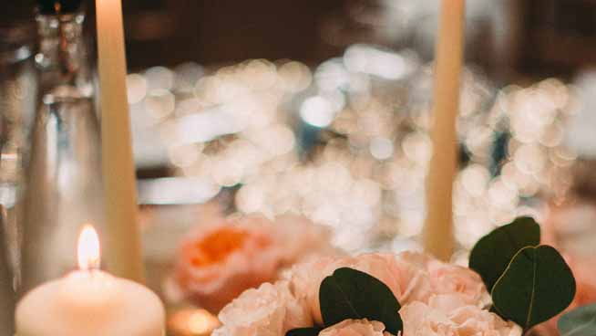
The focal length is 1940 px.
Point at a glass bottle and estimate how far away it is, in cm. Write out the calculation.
Position in the image: (59, 152)
Edges: (53, 277), (70, 11)
Size in pixels = sqrt((70 - 53)^2 + (277 - 11)^2) = 267 px
Actual size: about 17.2 cm
Depth = focal length * actual size / size in pixels = 1940 * 17.2 / 267 = 125.0 cm
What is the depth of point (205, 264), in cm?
120.8
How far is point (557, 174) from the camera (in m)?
1.61
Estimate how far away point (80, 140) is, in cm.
125.9
